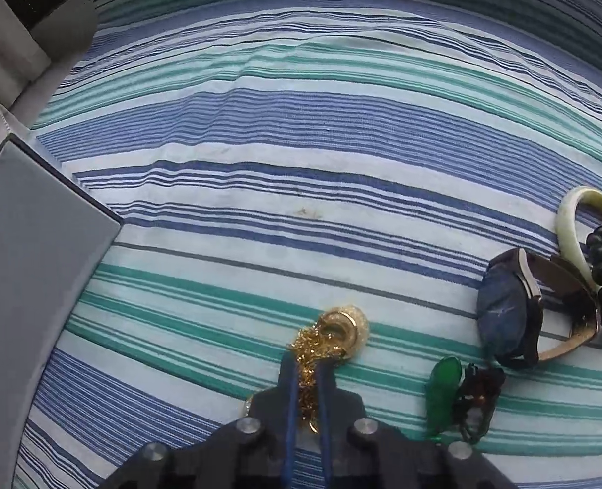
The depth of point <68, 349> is 14.9 centimetres.
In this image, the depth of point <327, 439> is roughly 7.0 centimetres.
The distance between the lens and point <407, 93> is 17.9 centimetres.
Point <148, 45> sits 27.9 centimetres from the camera.
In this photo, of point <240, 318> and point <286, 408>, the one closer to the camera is point <286, 408>.
